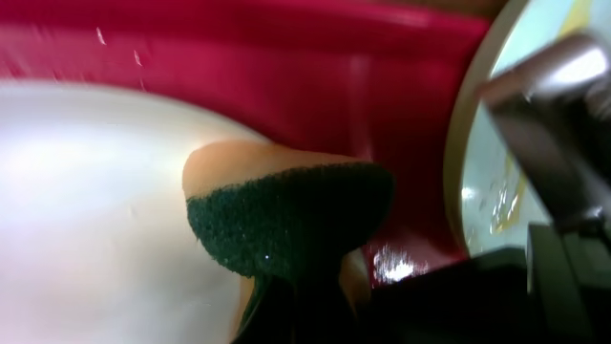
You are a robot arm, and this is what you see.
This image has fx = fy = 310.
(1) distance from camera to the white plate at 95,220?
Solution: 10.7 cm.
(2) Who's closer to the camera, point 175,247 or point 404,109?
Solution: Point 175,247.
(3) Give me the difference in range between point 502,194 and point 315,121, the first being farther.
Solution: 4.3 cm.
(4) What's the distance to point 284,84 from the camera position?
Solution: 11.6 cm.
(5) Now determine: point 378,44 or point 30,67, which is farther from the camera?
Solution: Point 378,44.
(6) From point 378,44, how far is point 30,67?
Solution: 11.7 cm.
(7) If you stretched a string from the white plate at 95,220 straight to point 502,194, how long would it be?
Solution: 18.9 cm.
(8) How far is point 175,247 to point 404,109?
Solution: 11.2 cm.
